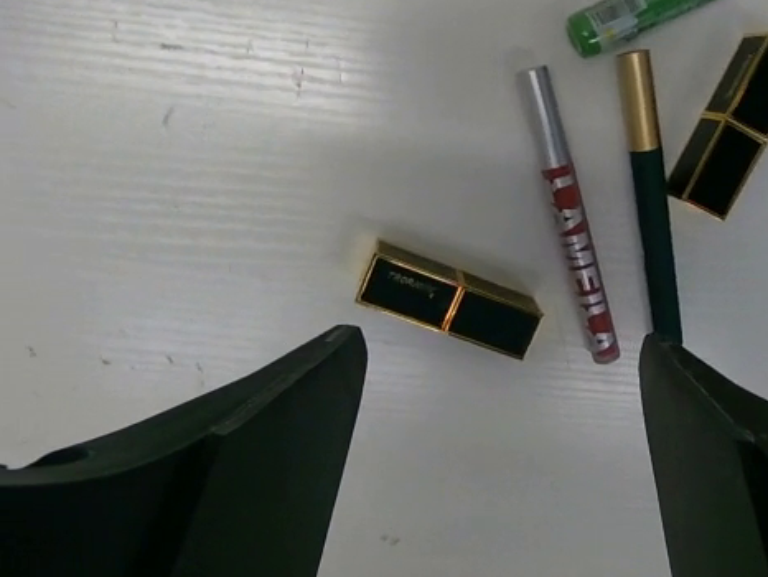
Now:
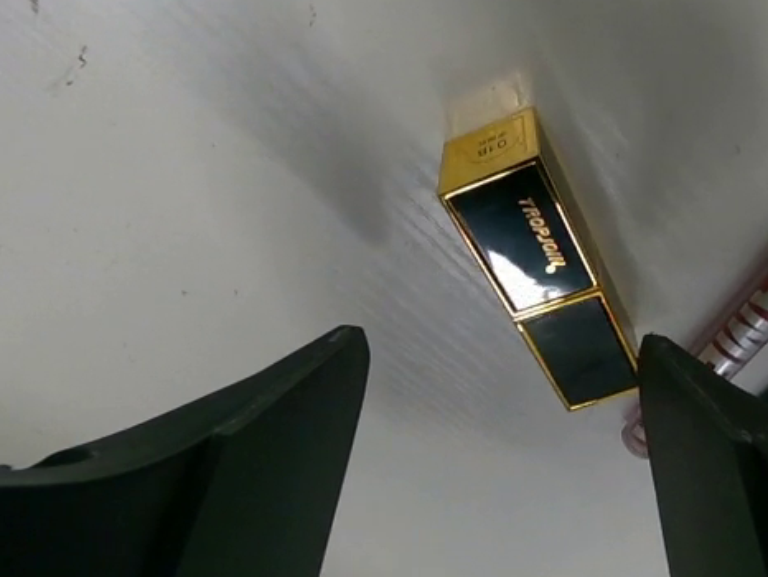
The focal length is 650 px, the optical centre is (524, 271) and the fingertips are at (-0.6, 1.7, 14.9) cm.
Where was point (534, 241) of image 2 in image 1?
[411, 288]
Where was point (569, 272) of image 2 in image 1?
[441, 290]
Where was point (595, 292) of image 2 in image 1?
[463, 290]
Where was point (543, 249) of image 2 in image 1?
[418, 289]
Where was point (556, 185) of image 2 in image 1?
[397, 257]
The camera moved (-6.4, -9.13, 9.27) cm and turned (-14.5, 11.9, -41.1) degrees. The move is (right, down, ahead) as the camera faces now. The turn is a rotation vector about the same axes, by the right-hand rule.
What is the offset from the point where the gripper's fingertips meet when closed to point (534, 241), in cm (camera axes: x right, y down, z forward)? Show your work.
Same point in image 1: (411, 288)
Lens distortion: small
Corrected for the turn = (411, 288) rotated by (14.5, -11.9, 41.1) degrees = (347, -7)
Parallax in y = -7 − 241 = -248 px
Pixels from centre = -7 − 271 = -278 px
Depth = (focal length × move down − pixels from centre × move ahead) ÷ parallax = (650 × (-9.13) − (-278) × 9.27) ÷ (-248) = (-5934.5 − (-2577.06)) ÷ (-248) = -3357.44 ÷ (-248) = 13.5 cm
Right of the camera = (x − centre x) × depth ÷ focal length = (534 − 524) × 13.5 ÷ 650 = 0.2 cm
Down from the camera = (y − centre y) × depth ÷ focal length = (241 − 271) × 13.5 ÷ 650 = -0.6 cm
From the fingertips = (right, down, depth) − fingertips = (0.2, -0.6, 13.5) − (-0.6, 1.7, 14.9) = (0.8, -2.3, -1.4) cm
Would closing now pinch that exact spot? no
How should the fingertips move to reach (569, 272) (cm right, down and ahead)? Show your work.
Same point in image 1: (441, 290)
Lens distortion: small
Corrected for the turn = (441, 290) rotated by (14.5, -11.9, 41.1) degrees = (373, 19)
Parallax in y = 19 − 272 = -253 px
Pixels from centre = 19 − 271 = -252 px
Depth = (focal length × move down − pixels from centre × move ahead) ÷ parallax = (650 × (-9.13) − (-252) × 9.27) ÷ (-253) = (-5934.5 − (-2336.04)) ÷ (-253) = -3598.46 ÷ (-253) = 14.2 cm
Right of the camera = (x − centre x) × depth ÷ focal length = (569 − 524) × 14.2 ÷ 650 = 1.0 cm
Down from the camera = (y − centre y) × depth ÷ focal length = (272 − 271) × 14.2 ÷ 650 = 0.0 cm
From the fingertips = (right, down, depth) − fingertips = (1.0, 0.0, 14.2) − (-0.6, 1.7, 14.9) = (1.6, -1.7, -0.7) cm
Would closing now pinch that exact spot? maybe
